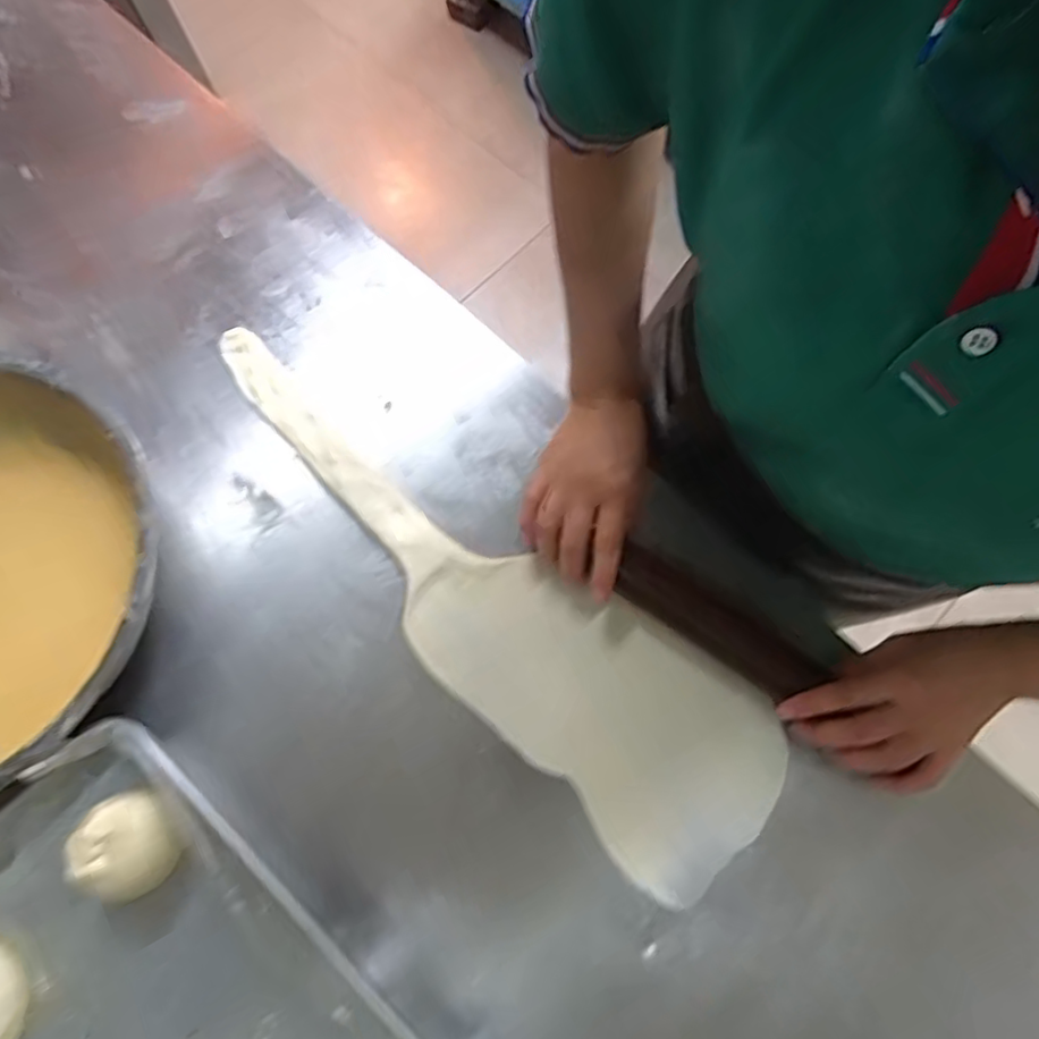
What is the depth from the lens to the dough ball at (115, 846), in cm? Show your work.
Opposite edges: (63, 846), (182, 846)
True size across the line of sight ≈ 8.1 cm
Apparent size = 182 − 63 = 119 px
Focal length ≈ 690 px
Distance from the camera = focal length × true size / apparent size = 690 × 8.1 / 119 = 47.0 cm
